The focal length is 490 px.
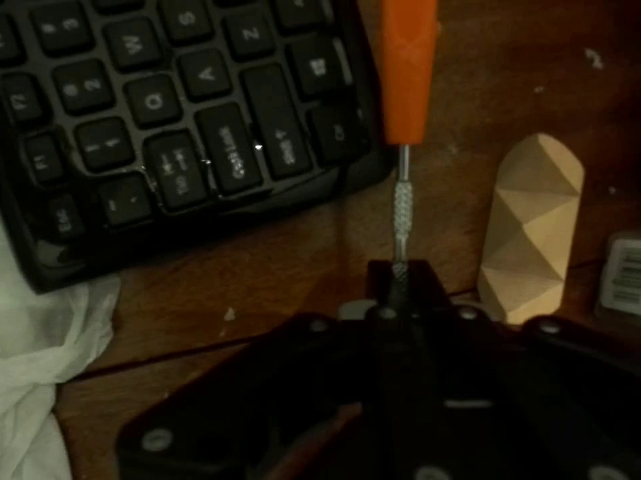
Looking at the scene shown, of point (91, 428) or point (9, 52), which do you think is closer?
point (9, 52)

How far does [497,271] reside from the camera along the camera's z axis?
205 millimetres

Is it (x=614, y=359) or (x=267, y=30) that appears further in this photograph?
(x=267, y=30)

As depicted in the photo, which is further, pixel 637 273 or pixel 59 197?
pixel 637 273

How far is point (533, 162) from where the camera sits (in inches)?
7.83

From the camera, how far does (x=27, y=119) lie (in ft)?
0.487

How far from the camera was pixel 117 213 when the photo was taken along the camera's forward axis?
0.156 m

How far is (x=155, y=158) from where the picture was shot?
6.27 inches

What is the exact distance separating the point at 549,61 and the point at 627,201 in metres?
0.074

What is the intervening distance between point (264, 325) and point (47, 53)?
12.0 cm

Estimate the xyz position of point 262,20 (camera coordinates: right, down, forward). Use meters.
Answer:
(-0.020, -0.076, 0.169)

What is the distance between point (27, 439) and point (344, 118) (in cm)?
16.0

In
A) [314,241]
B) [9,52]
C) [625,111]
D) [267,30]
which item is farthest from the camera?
[625,111]

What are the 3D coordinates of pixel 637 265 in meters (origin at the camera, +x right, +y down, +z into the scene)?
(0.131, 0.010, 0.207)

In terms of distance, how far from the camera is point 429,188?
8.20 inches

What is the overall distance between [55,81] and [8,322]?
3.17 inches

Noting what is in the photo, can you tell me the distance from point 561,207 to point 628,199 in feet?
0.193

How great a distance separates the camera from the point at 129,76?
159 millimetres

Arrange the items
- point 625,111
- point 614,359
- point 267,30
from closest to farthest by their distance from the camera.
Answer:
point 614,359 < point 267,30 < point 625,111

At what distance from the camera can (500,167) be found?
21.5cm

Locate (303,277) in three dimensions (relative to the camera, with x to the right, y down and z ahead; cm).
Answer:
(-0.7, 1.5, 19.8)

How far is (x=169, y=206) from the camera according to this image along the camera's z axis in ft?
0.529
